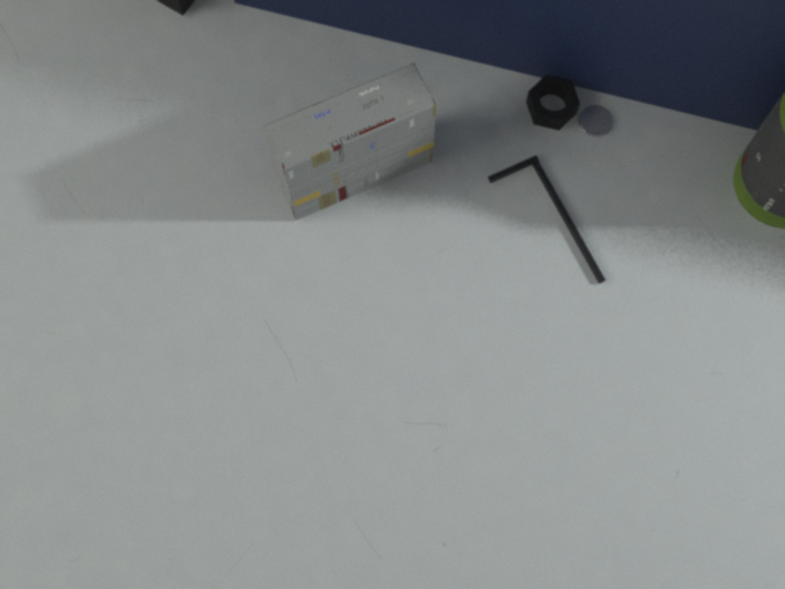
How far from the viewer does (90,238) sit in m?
0.629

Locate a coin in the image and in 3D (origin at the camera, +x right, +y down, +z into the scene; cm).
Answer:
[596, 121], at (11.5, -9.8, 64.7)

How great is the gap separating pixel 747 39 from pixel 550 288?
161mm

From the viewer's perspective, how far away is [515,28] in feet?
2.022

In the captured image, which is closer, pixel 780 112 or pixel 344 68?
pixel 780 112

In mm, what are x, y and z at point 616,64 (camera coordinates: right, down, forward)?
(122, -125, 622)

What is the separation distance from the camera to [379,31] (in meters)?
0.659

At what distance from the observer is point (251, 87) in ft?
2.154

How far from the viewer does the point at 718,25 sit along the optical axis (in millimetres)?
563

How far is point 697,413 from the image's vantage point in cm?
59.9

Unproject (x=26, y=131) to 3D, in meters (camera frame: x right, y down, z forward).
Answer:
(-0.208, -0.093, 0.649)

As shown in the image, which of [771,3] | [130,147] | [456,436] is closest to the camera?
[771,3]

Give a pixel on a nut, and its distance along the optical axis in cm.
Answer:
(556, 89), 64.8 cm

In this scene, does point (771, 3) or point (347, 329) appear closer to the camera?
point (771, 3)

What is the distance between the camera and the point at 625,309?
61.6cm

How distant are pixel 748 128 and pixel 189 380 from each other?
13.43 inches

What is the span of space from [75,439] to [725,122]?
15.64 inches

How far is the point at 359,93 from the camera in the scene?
0.576m

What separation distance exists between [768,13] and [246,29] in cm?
29.2
